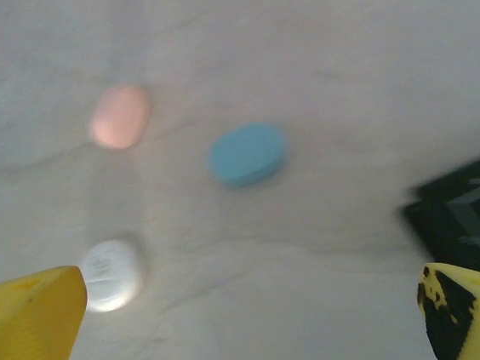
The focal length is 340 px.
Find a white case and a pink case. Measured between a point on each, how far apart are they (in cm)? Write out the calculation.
White case: pixel (110, 274), depth ≈ 25.0 cm
Pink case: pixel (119, 116), depth ≈ 28.2 cm
Offset in the image plane ≈ 12.3 cm
Depth offset = 28.2 - 25.0 = 3.2 cm
Straight-line distance = √(offset in the image plane² + depth offset²) = √(12.3² + 3.2²) = 12.7 cm
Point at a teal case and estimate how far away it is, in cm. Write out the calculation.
Location: (248, 154)
Opposite edges: (211, 168), (285, 141)
Size in pixels = √((285 - 211)² + (168 - 141)²) = 79 px
Actual size ≈ 5.9 cm
Distance from the camera = focal length · actual size / size in pixels = 340 · 5.9 / 79 = 25.4 cm
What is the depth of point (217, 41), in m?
0.346
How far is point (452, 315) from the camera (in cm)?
7.8
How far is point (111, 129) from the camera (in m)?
0.278
